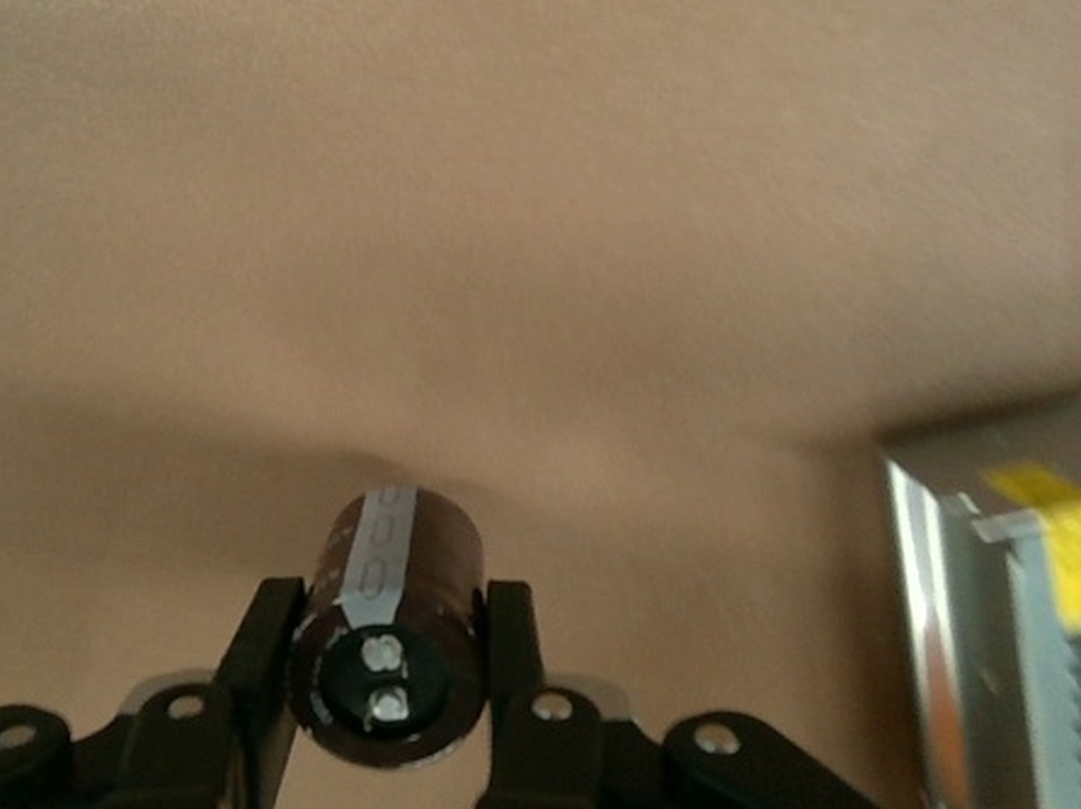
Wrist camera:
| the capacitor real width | 0.026 meters |
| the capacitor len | 0.046 meters |
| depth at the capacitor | 0.136 meters |
